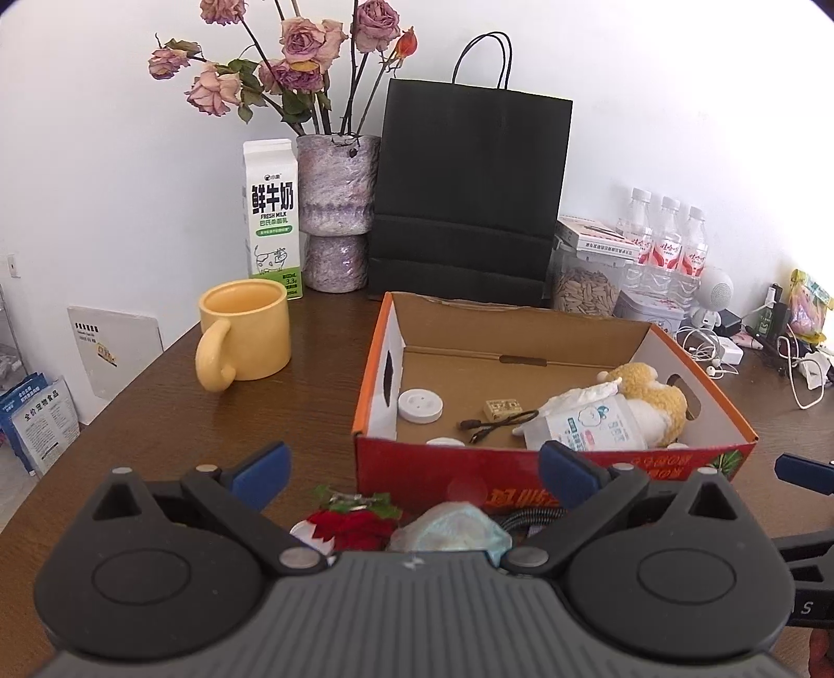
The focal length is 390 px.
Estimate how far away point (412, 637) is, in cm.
4.2
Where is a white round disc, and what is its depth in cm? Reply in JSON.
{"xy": [420, 406], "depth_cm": 34.7}
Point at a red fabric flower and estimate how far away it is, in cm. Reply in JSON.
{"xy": [355, 527], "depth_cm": 19.8}
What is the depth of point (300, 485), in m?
0.266
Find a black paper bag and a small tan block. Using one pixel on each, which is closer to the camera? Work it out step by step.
Black paper bag: pixel (468, 198), depth: about 49.9 cm
Small tan block: pixel (502, 408), depth: about 34.9 cm
Compare the depths: 34.9 < 49.9
Answer: small tan block
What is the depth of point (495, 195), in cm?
49.0
